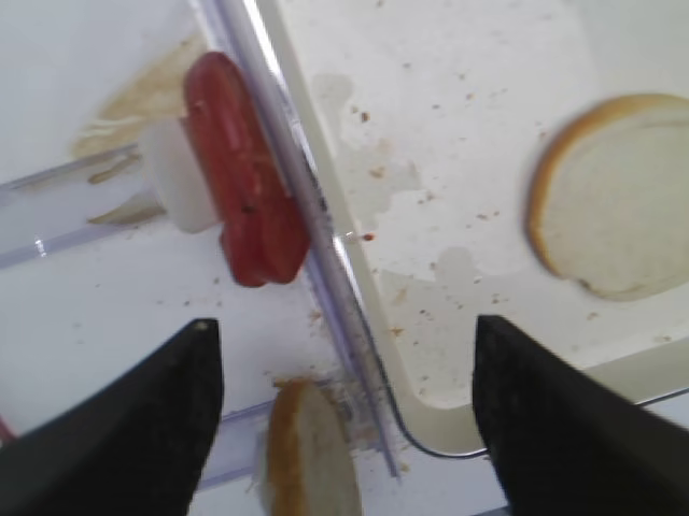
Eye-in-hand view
the small white block located at [184, 188] left-right relation to gripper: Left.
the small white block located at [184, 188] forward distance from tips along the gripper's pointing direction: 8cm.
